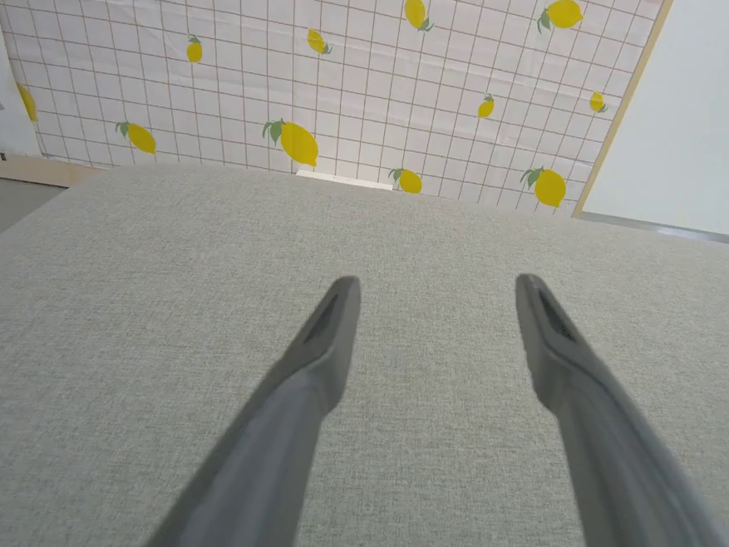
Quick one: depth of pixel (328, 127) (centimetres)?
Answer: 88.5 centimetres.
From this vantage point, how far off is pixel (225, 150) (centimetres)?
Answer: Roughly 94.2 centimetres.
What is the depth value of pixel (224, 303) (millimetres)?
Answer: It's about 264 millimetres away.
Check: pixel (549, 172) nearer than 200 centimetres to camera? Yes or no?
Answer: Yes.
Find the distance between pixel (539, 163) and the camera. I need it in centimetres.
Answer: Depth: 88.0 centimetres.
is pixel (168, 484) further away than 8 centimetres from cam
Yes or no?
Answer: Yes.
